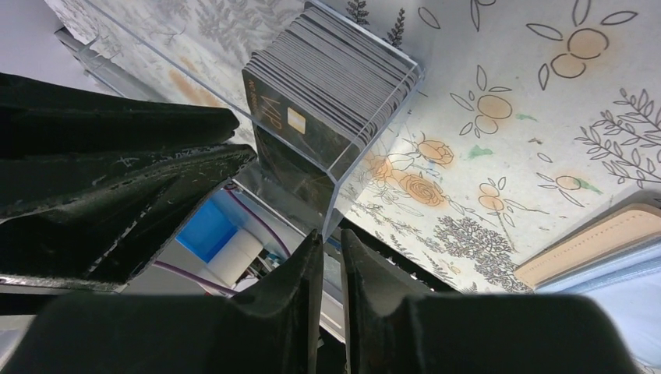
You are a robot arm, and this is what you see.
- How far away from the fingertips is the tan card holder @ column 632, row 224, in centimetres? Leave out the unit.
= 11
